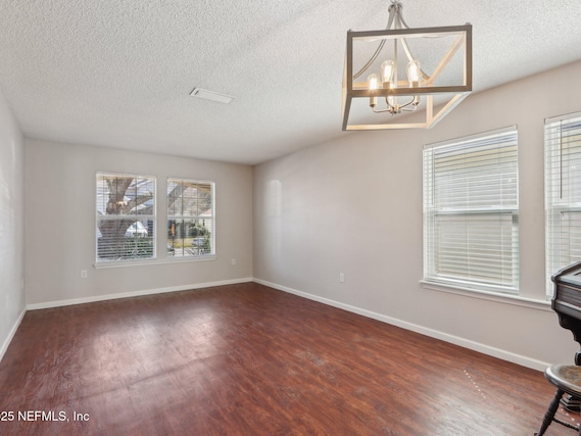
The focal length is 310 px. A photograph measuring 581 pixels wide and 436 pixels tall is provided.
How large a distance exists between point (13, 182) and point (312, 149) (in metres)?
3.91

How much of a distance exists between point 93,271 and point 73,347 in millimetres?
2172

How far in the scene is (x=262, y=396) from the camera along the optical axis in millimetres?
2228

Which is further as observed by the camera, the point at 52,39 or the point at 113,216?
the point at 113,216

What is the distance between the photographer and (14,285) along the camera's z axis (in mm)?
3734

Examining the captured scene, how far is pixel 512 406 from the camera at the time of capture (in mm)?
2014

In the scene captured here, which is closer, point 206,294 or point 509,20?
point 509,20

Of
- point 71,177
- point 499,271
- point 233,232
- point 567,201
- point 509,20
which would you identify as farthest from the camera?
point 233,232

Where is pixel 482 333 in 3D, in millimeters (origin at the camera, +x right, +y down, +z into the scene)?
(1832, 1098, 2859)

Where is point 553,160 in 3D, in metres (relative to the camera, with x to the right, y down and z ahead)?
(2.17, -0.47, 2.44)

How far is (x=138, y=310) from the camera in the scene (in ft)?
14.8

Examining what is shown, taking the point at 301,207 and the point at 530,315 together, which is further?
the point at 301,207

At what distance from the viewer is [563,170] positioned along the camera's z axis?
7.88ft

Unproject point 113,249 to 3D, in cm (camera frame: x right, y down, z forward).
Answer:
(-295, 53, 531)

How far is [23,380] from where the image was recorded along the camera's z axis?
101 inches

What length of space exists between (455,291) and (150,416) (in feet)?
9.35

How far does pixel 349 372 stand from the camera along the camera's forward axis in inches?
100

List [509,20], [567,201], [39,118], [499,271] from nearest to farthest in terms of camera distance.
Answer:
[509,20], [567,201], [499,271], [39,118]

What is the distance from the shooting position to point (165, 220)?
5732 millimetres

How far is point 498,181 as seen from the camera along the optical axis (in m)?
2.81

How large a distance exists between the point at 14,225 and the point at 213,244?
3082 mm

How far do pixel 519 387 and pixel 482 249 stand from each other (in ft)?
3.94

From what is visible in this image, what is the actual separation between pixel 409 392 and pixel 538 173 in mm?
2084
